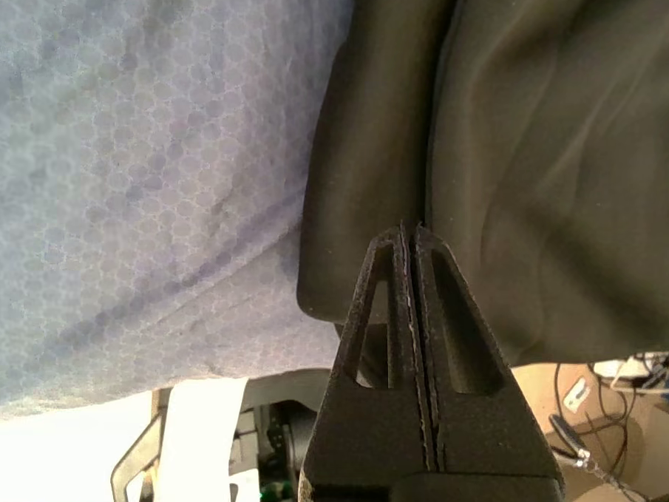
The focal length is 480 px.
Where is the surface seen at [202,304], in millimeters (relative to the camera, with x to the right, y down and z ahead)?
(-58, 24, 218)

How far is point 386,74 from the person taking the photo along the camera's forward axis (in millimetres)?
170

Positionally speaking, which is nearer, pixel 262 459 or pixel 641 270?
pixel 641 270

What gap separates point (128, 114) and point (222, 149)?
0.04m

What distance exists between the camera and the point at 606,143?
22.9 centimetres

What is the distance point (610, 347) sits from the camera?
11.88 inches

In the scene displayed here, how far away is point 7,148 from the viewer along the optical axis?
0.18 meters

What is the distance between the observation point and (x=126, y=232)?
0.638 feet

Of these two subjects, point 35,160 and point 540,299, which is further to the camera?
point 540,299

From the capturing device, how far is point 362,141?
171 millimetres

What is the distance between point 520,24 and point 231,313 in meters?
0.17

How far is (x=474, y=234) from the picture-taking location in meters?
0.21

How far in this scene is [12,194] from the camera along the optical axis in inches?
7.19

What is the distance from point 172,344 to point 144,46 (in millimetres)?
126

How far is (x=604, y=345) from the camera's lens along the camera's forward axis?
0.30m

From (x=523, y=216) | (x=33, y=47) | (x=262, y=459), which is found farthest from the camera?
(x=262, y=459)

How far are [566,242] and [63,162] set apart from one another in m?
0.23

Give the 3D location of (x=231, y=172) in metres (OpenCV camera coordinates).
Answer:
(-0.040, -0.031, 0.195)

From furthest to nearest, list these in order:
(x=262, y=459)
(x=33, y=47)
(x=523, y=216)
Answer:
(x=262, y=459)
(x=523, y=216)
(x=33, y=47)

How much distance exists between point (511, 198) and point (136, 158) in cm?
16.5

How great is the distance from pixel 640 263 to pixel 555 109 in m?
0.12

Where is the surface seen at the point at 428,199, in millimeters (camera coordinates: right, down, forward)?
(38, -21, 193)
